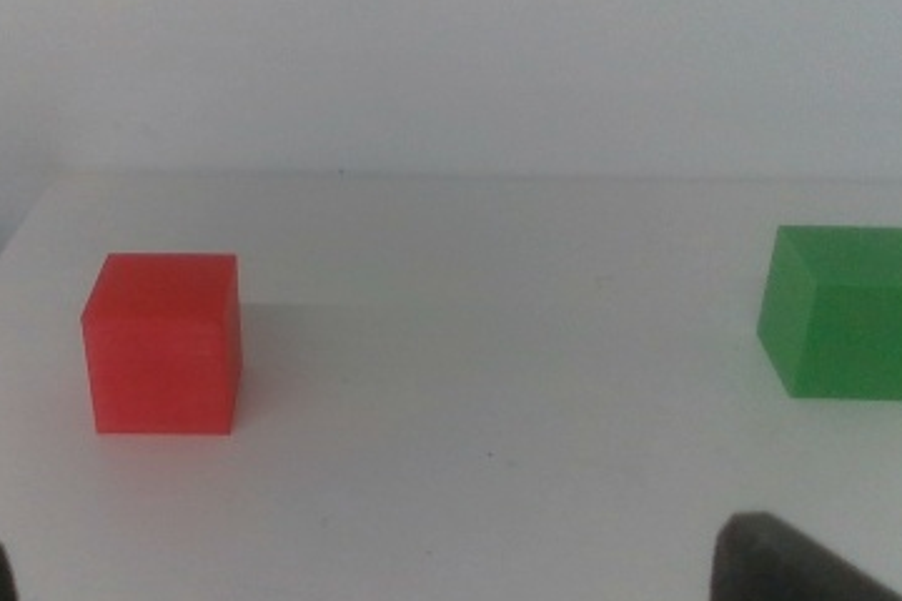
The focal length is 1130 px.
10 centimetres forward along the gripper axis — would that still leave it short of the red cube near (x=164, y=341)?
Yep

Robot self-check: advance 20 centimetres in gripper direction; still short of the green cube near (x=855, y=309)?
Yep

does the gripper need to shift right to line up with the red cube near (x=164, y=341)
Nope

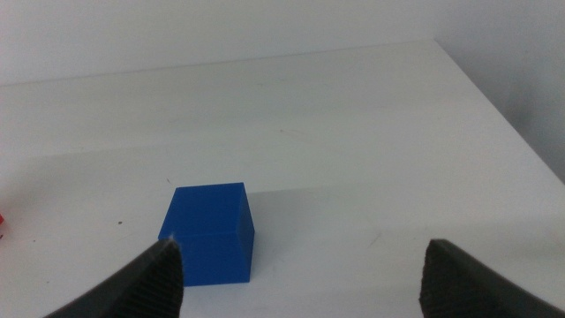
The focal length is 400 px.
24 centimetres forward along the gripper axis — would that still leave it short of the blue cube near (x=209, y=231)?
Nope

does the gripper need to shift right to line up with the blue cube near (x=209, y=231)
Nope

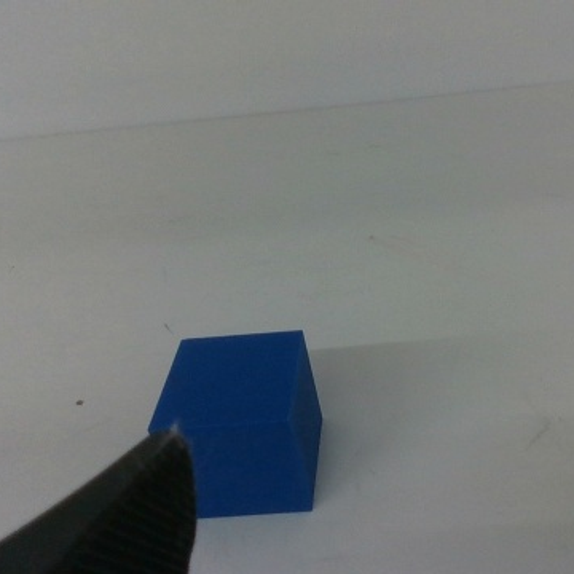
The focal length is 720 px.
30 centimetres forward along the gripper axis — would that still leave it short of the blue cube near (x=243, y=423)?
Nope

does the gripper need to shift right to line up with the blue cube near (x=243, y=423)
Nope

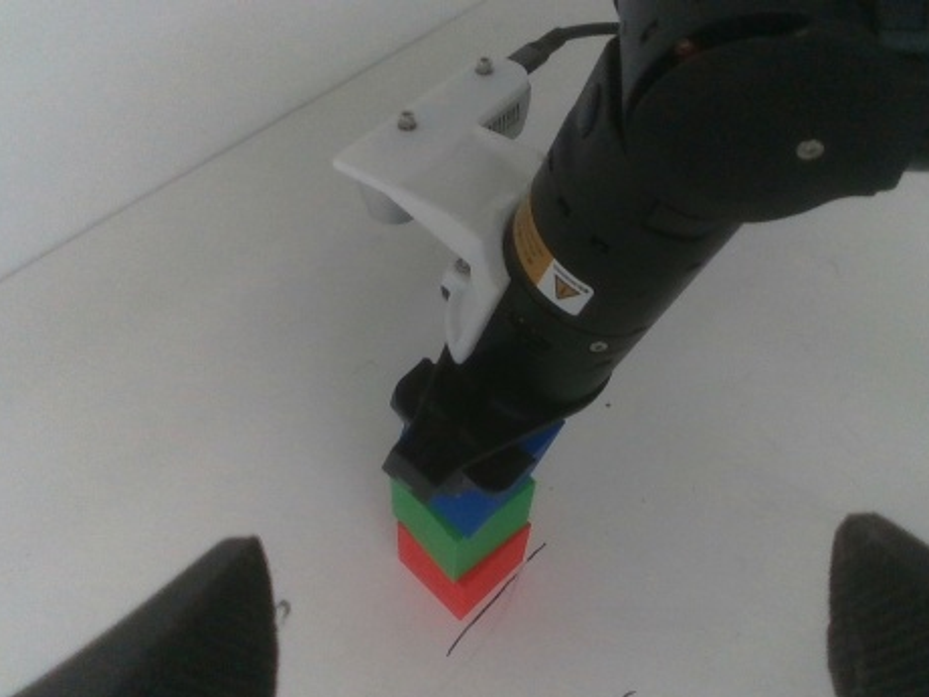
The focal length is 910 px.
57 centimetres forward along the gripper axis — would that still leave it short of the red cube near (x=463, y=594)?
Nope

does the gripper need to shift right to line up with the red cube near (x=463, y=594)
Nope

